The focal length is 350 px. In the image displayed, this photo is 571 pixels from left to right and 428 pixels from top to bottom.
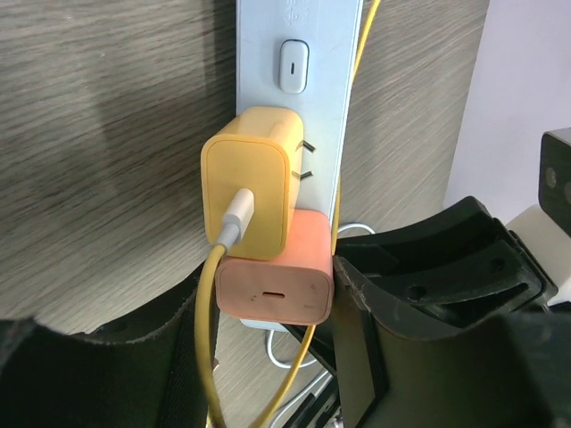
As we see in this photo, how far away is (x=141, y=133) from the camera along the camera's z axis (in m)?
0.127

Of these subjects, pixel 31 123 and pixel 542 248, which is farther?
pixel 542 248

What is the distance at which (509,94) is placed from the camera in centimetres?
41.0

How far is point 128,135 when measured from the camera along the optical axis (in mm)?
124

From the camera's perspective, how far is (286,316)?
12.7 centimetres

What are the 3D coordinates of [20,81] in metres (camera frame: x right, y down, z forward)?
(-0.073, -0.037, 0.095)

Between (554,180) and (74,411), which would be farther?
(554,180)

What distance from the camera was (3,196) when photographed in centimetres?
10.2

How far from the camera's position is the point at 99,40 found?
106mm

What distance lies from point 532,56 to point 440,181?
0.162 metres

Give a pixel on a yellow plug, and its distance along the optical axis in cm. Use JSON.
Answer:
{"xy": [250, 182], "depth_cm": 10.7}

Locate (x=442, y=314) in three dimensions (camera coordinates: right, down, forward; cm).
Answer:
(6.5, 4.1, 14.5)

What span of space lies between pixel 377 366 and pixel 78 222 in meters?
0.108

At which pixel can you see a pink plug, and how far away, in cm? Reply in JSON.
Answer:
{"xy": [277, 290], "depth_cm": 12.2}

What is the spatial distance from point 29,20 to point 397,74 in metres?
0.227

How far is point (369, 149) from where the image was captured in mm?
265

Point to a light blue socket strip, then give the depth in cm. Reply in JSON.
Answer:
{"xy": [312, 36], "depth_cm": 12.2}

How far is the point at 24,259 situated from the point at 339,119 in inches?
4.69

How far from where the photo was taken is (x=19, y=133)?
9.9 centimetres

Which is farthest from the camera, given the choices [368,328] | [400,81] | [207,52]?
[400,81]

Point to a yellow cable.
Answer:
[204, 339]
